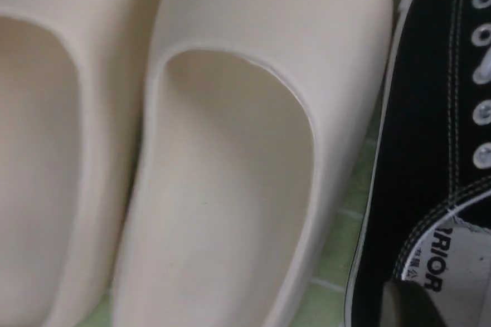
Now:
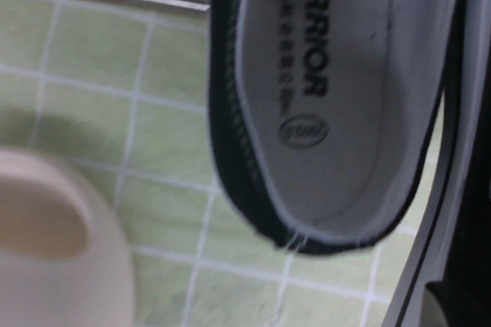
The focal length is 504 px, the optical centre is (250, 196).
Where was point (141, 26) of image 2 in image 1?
out of view
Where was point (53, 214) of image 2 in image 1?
out of view
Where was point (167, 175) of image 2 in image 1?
out of view
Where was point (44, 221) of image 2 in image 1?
out of view
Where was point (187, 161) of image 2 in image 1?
out of view
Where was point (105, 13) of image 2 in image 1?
out of view
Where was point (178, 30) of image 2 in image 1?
out of view
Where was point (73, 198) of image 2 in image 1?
out of view
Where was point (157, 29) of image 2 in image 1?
out of view
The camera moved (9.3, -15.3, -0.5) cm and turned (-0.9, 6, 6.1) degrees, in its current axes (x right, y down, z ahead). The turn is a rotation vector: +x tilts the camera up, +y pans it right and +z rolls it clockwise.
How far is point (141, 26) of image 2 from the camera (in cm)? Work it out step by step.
Same point in image 1: out of view, so can't triangulate
Estimated depth: about 27.5 cm
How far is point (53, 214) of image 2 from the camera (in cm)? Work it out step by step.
Same point in image 1: out of view, so can't triangulate
Estimated depth: about 25.0 cm
